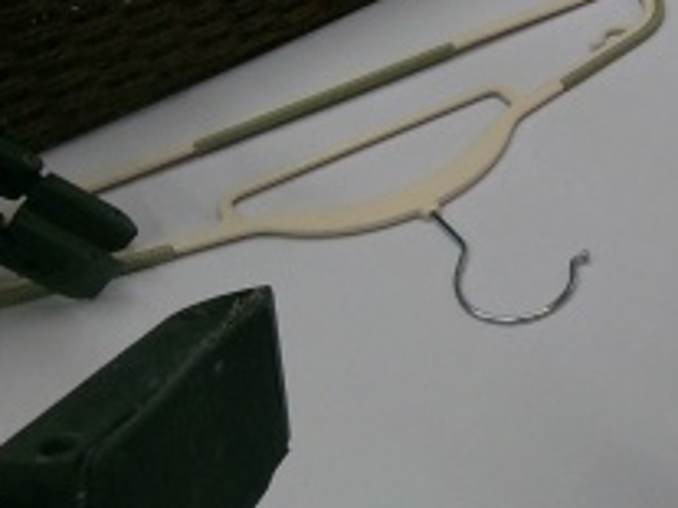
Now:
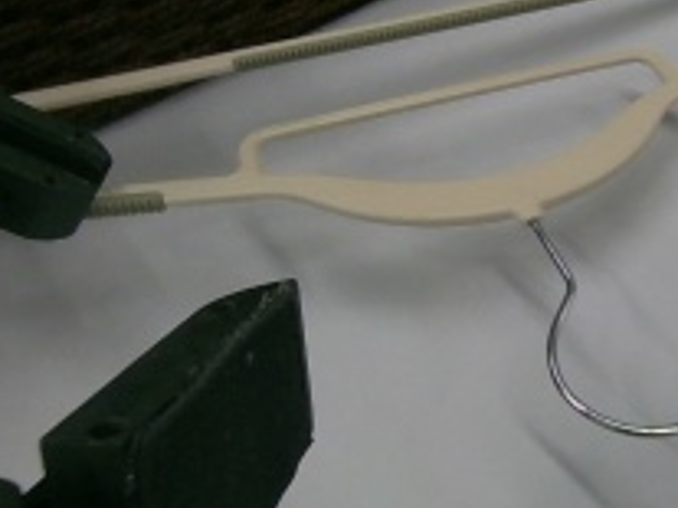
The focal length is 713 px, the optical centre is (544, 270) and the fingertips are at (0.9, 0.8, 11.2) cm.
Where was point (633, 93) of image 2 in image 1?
[492, 116]
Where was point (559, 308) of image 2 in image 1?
[458, 264]
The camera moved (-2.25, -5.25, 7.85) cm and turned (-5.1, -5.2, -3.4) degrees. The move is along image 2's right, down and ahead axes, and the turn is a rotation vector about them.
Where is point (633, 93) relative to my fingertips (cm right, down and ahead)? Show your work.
Match in image 1: (492, 116)
Lens distortion: small
Corrected for the turn = (492, 116) rotated by (5.1, 5.2, 3.4) degrees = (568, 47)
Disparity in x = 568 - 633 = -65 px
Pixels from centre = 568 - 544 = 24 px
Depth = (focal length * move right - pixels from centre * move ahead) / disparity = (713 * (-2.25) - 24 * 7.85) / (-65) = (-1604.25 - 188.4) / (-65) = -1792.65 / (-65) = 27.6 cm
Right of the camera = (x - centre x) * depth / focal length = (633 - 544) * 27.6 / 713 = 3.4 cm
Down from the camera = (y - centre y) * depth / focal length = (93 - 270) * 27.6 / 713 = -6.9 cm
From the fingertips = (right, down, depth) - fingertips = (3.4, -6.9, 27.6) - (0.9, 0.8, 11.2) = (2.5, -7.7, 16.4) cm
Between the fingers? no
